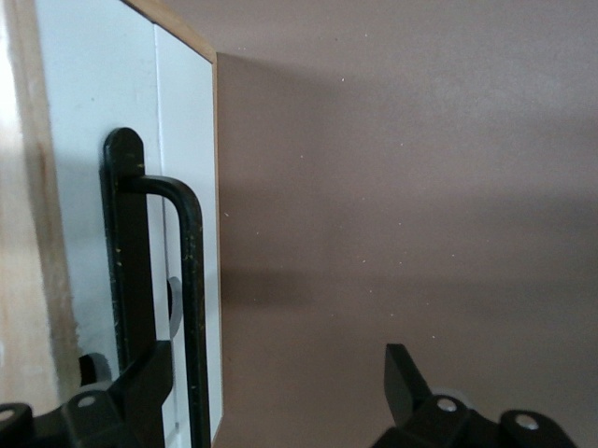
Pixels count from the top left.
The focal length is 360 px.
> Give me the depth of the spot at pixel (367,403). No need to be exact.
0.36 m
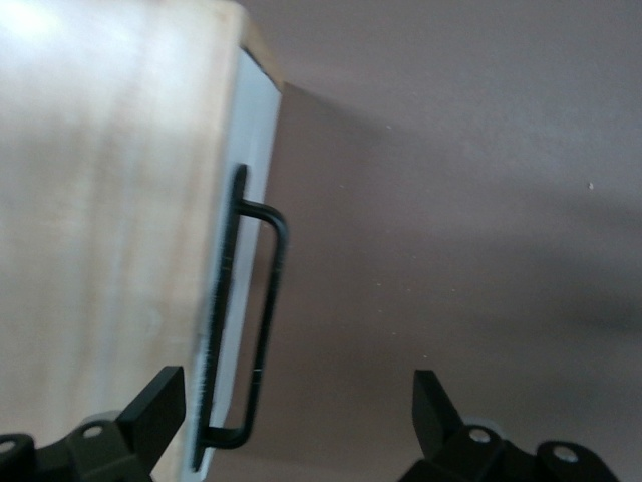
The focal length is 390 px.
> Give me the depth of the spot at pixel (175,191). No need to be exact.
0.17 m
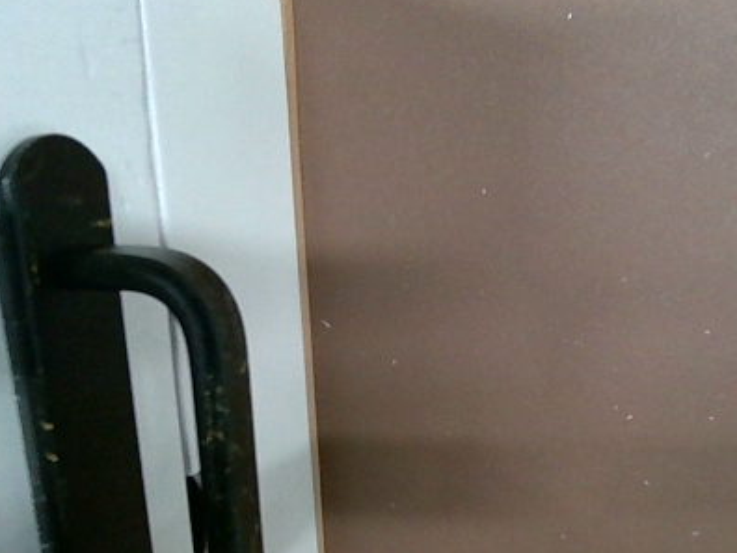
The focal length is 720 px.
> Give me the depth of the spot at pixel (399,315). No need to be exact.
0.29 m
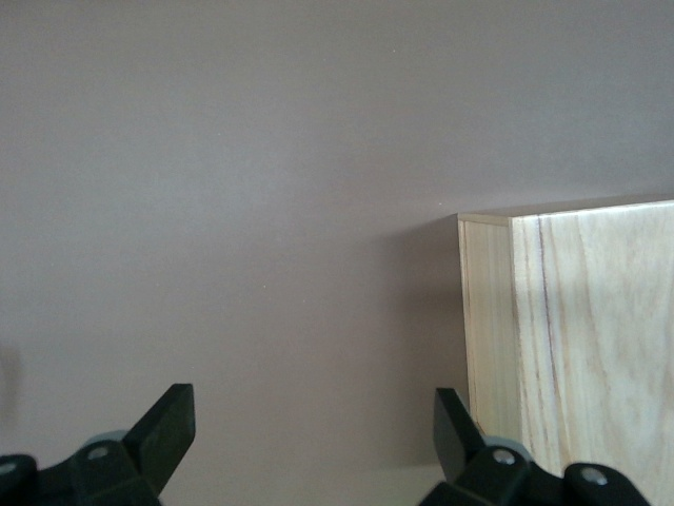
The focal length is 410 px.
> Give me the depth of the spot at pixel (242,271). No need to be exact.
0.65 m
